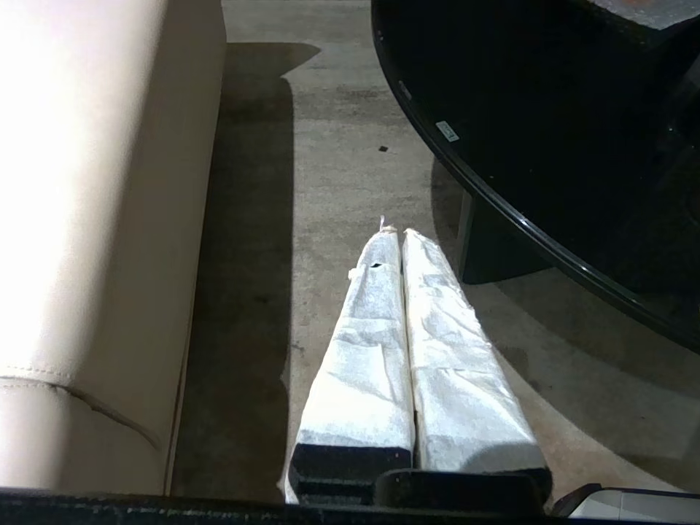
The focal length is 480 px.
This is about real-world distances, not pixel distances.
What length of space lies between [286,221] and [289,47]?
1.796 ft

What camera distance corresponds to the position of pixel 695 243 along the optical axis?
36.1 centimetres

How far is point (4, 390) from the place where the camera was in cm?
29.9

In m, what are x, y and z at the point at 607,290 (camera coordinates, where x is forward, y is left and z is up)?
(0.337, -0.185, -0.020)

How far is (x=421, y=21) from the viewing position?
514mm

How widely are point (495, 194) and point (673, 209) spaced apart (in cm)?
14.6

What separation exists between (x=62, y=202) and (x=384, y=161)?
0.698 metres

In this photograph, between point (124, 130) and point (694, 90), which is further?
point (694, 90)

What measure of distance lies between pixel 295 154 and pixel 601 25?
608 millimetres

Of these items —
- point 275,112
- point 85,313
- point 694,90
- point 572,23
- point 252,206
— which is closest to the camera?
point 85,313

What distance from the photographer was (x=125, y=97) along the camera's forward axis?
44.2cm

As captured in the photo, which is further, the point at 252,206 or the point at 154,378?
the point at 252,206

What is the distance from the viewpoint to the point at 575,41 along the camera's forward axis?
505mm

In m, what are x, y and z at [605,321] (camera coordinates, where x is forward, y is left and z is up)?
(0.792, -0.432, -0.101)

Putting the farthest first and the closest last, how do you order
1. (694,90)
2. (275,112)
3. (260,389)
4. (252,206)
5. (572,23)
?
(275,112), (252,206), (260,389), (572,23), (694,90)

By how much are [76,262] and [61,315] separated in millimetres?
43

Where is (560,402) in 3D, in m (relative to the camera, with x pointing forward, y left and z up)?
(0.718, -0.323, -0.215)

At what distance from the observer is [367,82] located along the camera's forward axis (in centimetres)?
112.0

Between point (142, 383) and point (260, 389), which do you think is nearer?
point (142, 383)

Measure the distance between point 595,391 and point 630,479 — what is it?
0.127 m

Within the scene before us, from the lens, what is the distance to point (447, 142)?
41.1 centimetres

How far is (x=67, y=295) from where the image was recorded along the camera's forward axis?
339mm

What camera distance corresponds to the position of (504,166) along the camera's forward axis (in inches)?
15.67
